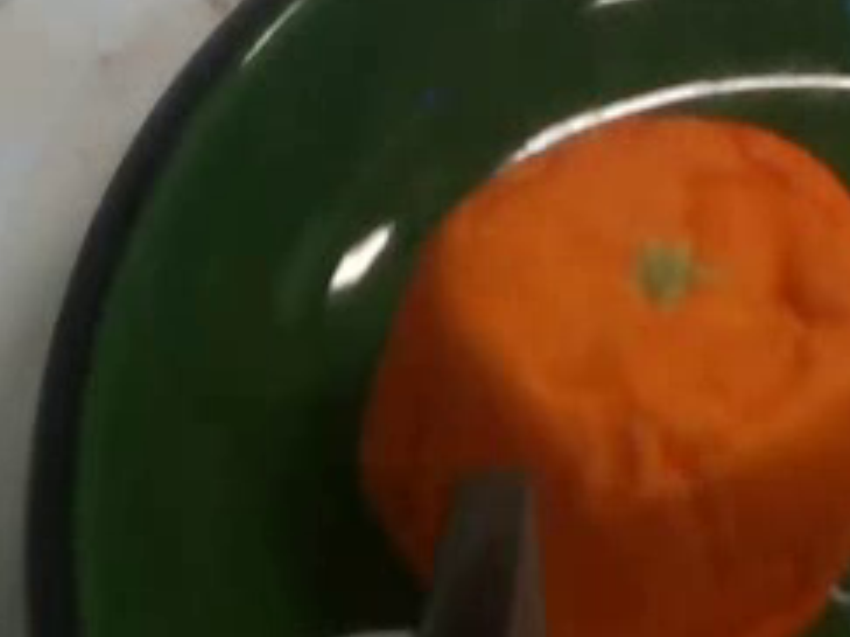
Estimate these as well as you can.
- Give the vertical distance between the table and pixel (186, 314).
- Roughly 22 millimetres.
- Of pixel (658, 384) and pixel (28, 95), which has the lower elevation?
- Pixel (28, 95).
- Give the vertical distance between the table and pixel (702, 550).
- Roughly 36 millimetres.
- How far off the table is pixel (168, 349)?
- Roughly 23 millimetres.
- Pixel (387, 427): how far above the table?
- Roughly 22 millimetres.
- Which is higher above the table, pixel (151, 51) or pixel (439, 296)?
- Pixel (439, 296).
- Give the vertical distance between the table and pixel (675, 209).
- Roughly 48 millimetres.
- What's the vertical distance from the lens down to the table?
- Roughly 239 millimetres.
